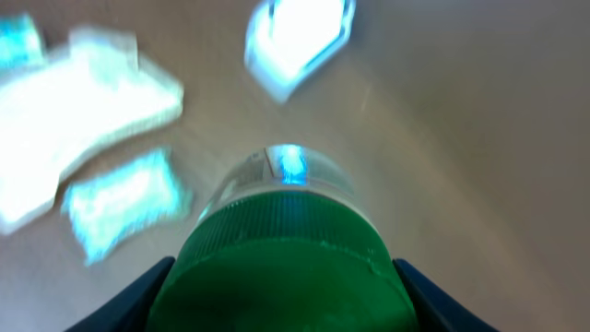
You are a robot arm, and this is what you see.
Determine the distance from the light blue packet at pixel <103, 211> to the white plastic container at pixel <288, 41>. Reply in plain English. roughly 0.291 meters
